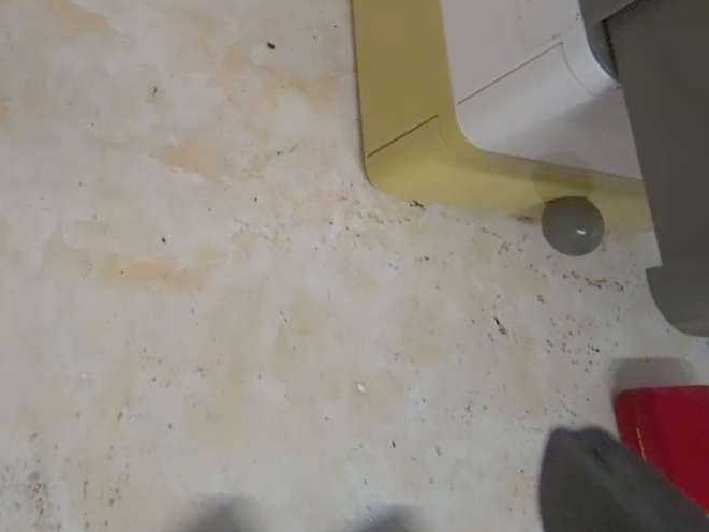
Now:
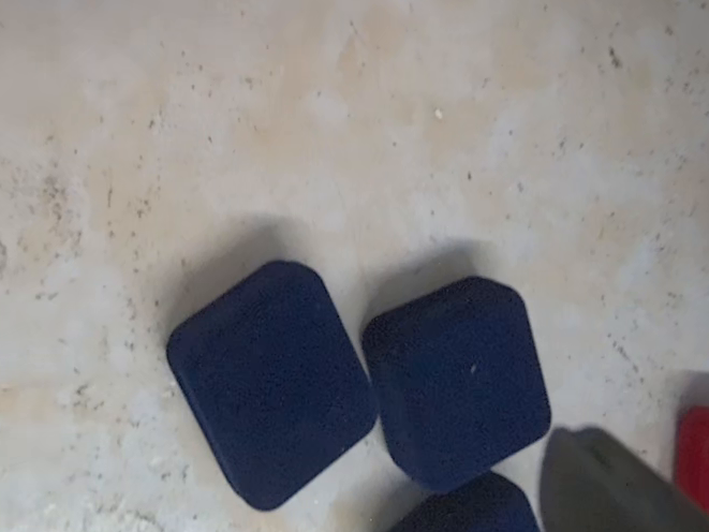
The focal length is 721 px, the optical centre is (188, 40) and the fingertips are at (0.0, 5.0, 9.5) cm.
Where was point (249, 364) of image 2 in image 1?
out of view
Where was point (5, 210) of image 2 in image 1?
out of view
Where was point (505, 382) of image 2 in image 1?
out of view
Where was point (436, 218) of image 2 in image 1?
[368, 487]
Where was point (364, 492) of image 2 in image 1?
out of view
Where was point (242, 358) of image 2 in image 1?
out of view
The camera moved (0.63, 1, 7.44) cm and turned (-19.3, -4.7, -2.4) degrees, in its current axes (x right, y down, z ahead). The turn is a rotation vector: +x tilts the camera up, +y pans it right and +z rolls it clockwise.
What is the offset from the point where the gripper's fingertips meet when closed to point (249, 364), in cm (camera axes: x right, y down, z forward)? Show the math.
Same point in image 1: out of view, so can't triangulate
Depth ≈ 22.4 cm
Right of the camera ≈ 1.9 cm
Down from the camera ≈ 9.4 cm
Offset = (right, down, depth) − fingertips = (1.9, 9.4, 22.4) − (0.0, 5.0, 9.5) = (1.9, 4.4, 12.9) cm
Would the fingertips close on that exact spot? no
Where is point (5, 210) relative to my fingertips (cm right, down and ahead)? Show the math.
Same point in image 1: out of view, so can't triangulate
Depth ≈ 22.5 cm
Right of the camera ≈ -5.7 cm
Down from the camera ≈ 5.0 cm
Offset = (right, down, depth) − fingertips = (-5.7, 5.0, 22.5) − (0.0, 5.0, 9.5) = (-5.7, 0.0, 13.0) cm
Would the fingertips close on that exact spot? no
